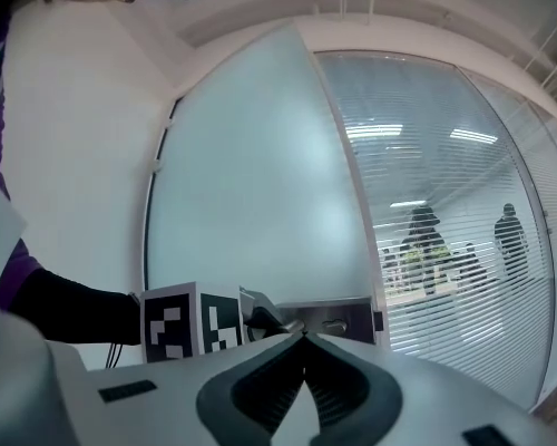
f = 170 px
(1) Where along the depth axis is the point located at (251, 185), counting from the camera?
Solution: About 61.6 centimetres.
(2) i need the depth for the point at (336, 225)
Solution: Depth: 49.2 centimetres.
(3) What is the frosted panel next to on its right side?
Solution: It is next to a glass panel with horizontal blinds.
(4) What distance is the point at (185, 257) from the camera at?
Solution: Estimated at 61.5 centimetres.
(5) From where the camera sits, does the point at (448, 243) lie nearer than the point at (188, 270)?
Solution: Yes
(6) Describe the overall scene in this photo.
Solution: A wide-angle view looks across a pale surface toward a white wall, a frosted panel and glass with blinds. A dark-sleeved arm and a cube with black-and-white square markers are at the left, and dark gripper fingers are at the bottom. Silhouettes of people and bright ceiling lights show in the glass.
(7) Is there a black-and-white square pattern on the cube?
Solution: Yes, on its visible sides.
